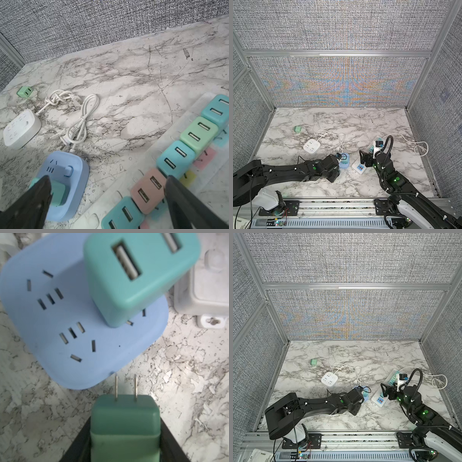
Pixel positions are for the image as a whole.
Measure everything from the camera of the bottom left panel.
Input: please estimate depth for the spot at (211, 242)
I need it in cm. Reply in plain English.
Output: The spot at (211, 242) sits 9.2 centimeters from the camera.
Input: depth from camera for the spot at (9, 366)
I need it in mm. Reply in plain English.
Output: The range from the camera to the spot at (9, 366) is 108 millimeters.
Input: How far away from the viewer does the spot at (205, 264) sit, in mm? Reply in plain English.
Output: The estimated depth of the spot at (205, 264) from the camera is 92 millimeters.
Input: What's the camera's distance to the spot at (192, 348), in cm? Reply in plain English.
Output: The spot at (192, 348) sits 11.9 centimeters from the camera.
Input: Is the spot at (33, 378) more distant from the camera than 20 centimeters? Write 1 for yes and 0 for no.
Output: 0
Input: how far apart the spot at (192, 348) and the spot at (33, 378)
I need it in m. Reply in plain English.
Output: Between the spot at (192, 348) and the spot at (33, 378), the distance is 0.144 meters.
